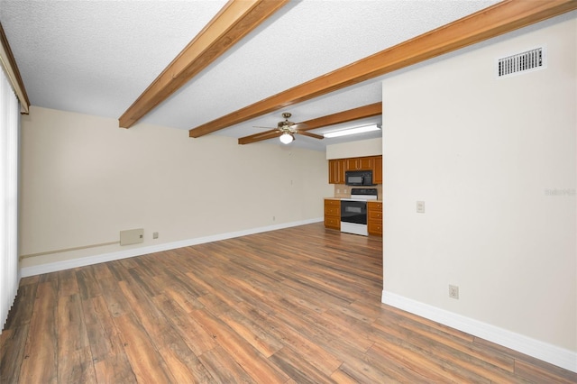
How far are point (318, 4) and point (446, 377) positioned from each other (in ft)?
8.87

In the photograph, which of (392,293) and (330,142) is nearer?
(392,293)

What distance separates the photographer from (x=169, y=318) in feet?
7.46

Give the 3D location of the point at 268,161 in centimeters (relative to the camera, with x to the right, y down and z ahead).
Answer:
(-60, -90, 662)

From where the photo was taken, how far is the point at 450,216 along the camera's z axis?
7.02 ft

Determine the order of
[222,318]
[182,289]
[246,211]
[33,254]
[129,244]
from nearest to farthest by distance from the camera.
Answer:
[222,318] → [182,289] → [33,254] → [129,244] → [246,211]

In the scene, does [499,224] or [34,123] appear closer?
[499,224]

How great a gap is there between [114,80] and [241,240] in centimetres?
395

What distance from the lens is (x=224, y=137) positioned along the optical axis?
5.68 m

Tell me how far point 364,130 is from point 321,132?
0.97 meters

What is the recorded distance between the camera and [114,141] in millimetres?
4148

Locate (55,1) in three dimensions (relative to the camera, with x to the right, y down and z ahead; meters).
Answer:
(-1.55, -1.26, 1.48)

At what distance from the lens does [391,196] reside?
8.23 ft

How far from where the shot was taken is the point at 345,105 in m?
3.47

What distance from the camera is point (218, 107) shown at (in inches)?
139

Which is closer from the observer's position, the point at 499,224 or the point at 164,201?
the point at 499,224

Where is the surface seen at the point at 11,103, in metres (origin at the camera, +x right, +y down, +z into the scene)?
(-2.93, -0.94, 2.35)

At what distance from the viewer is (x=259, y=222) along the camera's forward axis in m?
6.42

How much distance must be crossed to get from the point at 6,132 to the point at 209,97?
203cm

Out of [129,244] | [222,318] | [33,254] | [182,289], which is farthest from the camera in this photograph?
[129,244]

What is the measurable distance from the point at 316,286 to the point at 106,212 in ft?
13.0

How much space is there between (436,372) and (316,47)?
2714 mm

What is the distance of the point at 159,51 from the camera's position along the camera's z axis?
2043mm
